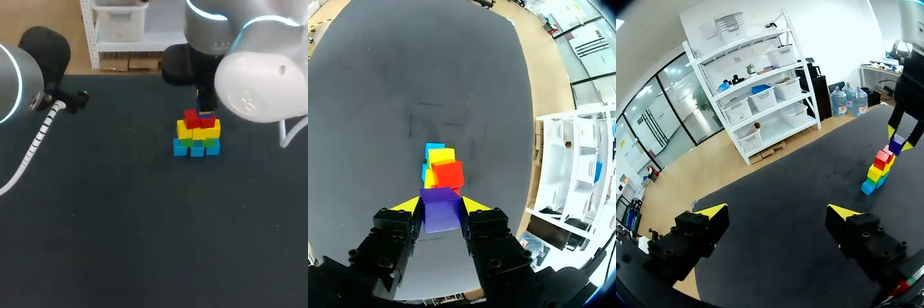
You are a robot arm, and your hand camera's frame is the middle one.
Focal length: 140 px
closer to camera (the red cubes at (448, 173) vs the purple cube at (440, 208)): The purple cube.
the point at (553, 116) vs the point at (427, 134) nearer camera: The point at (427, 134).
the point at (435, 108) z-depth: 25 centimetres.
